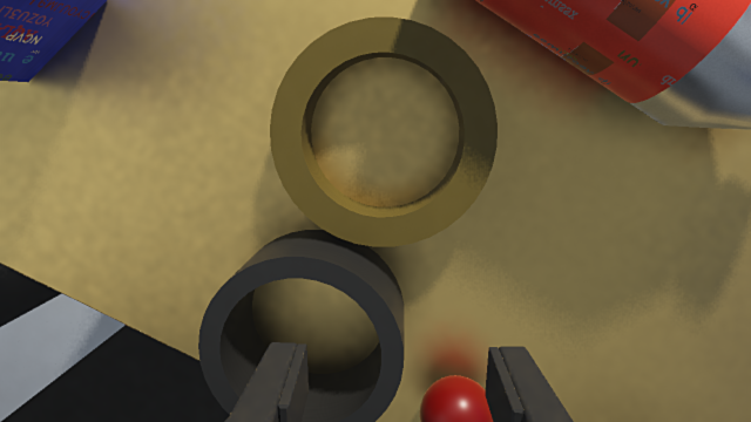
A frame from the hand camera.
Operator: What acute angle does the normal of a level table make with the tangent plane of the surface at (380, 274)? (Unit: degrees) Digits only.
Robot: 0
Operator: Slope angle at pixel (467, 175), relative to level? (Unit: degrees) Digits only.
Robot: 0
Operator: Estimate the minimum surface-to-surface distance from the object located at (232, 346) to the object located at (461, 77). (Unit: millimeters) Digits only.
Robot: 5
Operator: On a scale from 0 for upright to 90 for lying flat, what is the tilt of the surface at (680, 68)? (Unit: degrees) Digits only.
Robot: 50
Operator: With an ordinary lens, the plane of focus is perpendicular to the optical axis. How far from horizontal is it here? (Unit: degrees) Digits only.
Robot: 13
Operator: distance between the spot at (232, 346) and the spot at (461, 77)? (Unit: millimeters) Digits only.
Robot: 171
